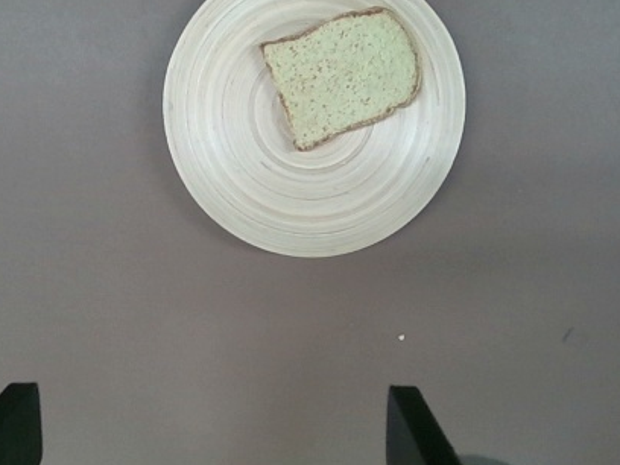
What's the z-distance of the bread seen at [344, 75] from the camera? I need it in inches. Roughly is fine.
23
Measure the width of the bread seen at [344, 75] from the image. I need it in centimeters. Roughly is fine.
14
